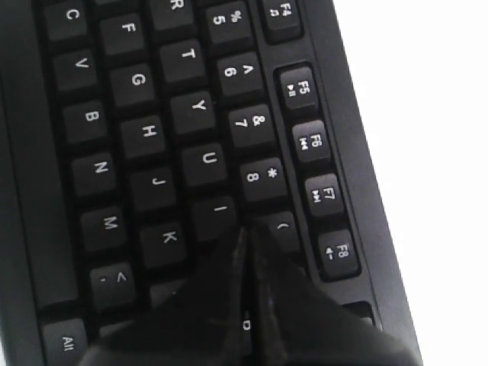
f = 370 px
Operator: how far the keys from gripper fingers
Measure in metres.
Robot: Approximately 0.058 meters.
